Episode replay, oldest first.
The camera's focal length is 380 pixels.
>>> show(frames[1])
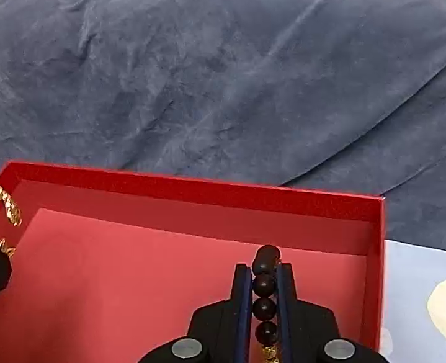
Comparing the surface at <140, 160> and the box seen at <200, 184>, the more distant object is the surface at <140, 160>.
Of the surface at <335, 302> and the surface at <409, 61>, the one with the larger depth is the surface at <409, 61>.
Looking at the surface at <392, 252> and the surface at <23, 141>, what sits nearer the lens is the surface at <392, 252>.
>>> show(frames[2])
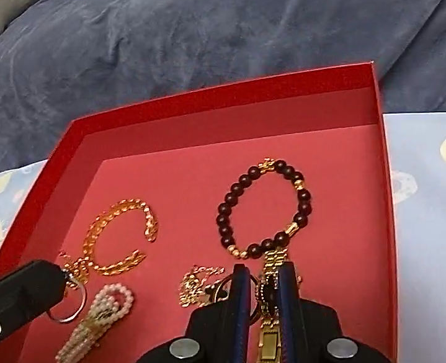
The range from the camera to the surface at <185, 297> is 212 millimeters.
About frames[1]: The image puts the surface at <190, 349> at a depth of 79 millimeters.
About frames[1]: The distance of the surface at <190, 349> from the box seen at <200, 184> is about 122 millimeters.
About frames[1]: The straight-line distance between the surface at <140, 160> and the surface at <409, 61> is 537 millimeters.
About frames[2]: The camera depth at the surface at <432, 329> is 150 millimeters.
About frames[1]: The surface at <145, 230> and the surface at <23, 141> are 768 millimeters apart.
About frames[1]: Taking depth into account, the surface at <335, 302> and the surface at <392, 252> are 50 millimeters apart.
